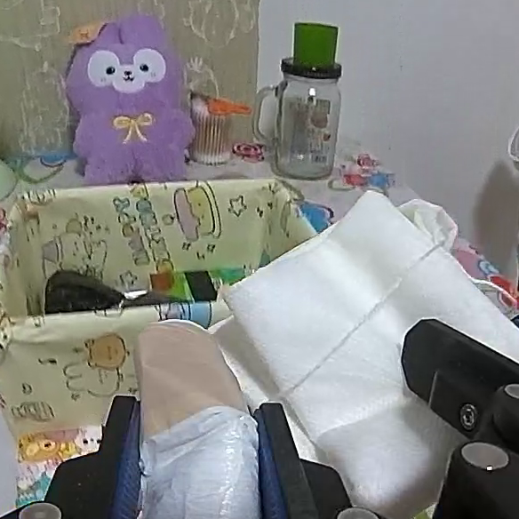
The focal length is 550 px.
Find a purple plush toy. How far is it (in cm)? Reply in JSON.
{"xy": [124, 78], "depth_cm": 59.3}
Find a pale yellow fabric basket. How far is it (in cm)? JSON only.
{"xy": [60, 367], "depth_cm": 26.8}
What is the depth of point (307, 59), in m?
0.584
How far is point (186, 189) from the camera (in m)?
0.393
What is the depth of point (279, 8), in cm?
67.0
